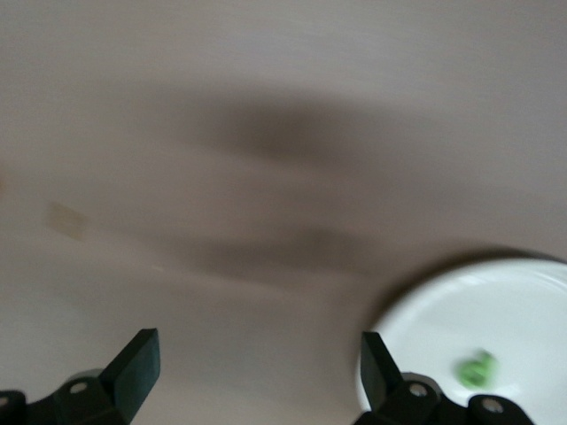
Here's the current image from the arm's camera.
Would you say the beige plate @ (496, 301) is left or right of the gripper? right
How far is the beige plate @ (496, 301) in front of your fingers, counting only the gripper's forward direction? approx. 8.1 centimeters
